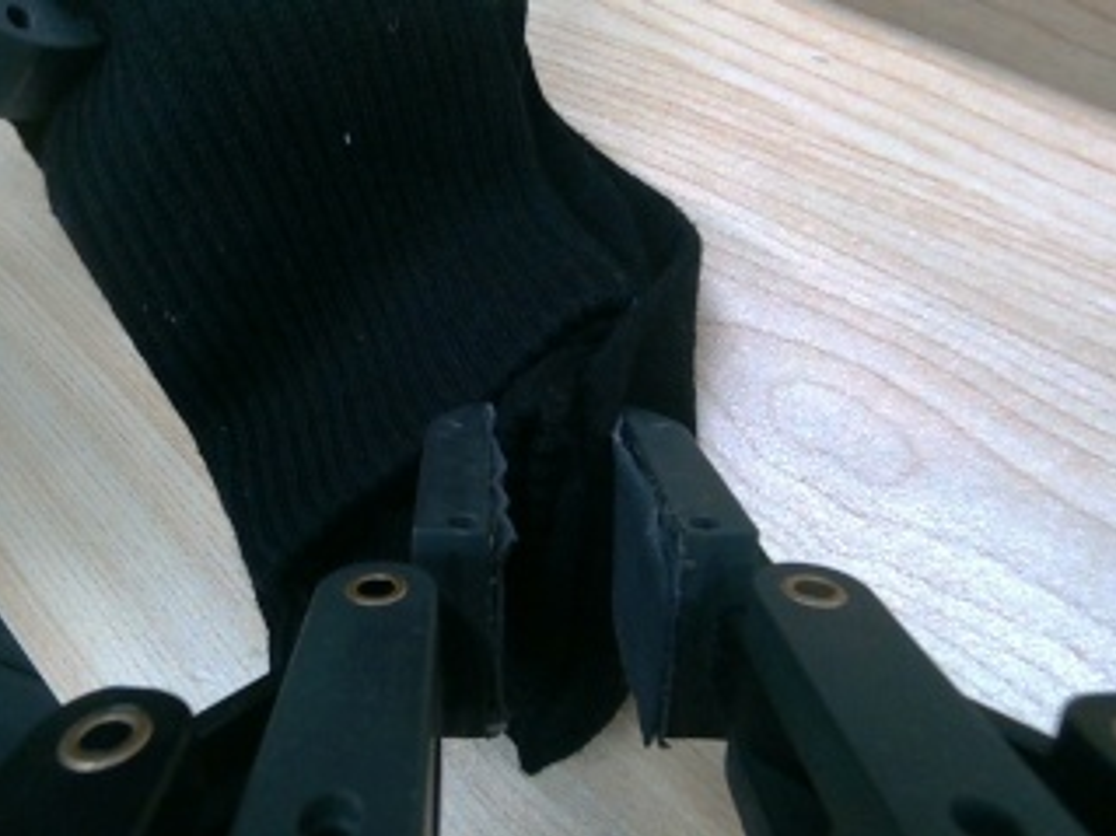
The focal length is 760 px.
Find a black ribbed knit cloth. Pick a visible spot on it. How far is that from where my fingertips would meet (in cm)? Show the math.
Where the fingertips would meet: pixel (545, 463), depth: about 11.2 cm
Black ribbed knit cloth: pixel (376, 253), depth: about 10.4 cm
Forward = object depth - fingertip depth = 10.4 - 11.2 = -0.8 cm
Right of the fingertips: about -2.4 cm
Down from the fingertips: about -2.9 cm
Distance = sqrt(forward^2 + right^2 + down^2) = sqrt((-0.8)^2 + (-2.4)^2 + (-2.9)^2) = 3.8 cm
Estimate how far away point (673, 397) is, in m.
0.106
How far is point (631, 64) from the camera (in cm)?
15.5
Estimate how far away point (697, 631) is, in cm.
7.4
